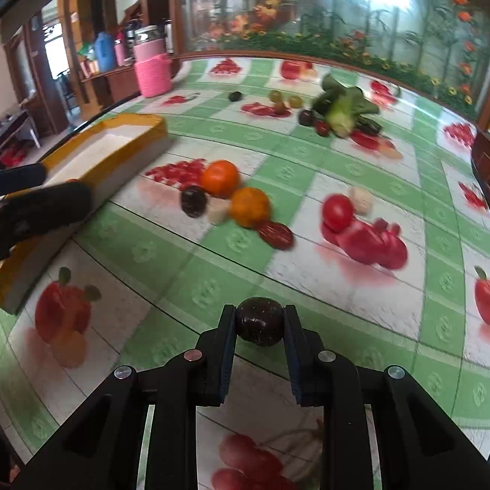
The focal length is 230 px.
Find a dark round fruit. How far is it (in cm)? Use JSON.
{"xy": [259, 326], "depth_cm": 10.6}
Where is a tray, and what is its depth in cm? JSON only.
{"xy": [115, 151], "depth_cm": 18.6}
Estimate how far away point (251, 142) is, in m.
0.266
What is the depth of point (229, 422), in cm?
10.9
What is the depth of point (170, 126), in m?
0.300
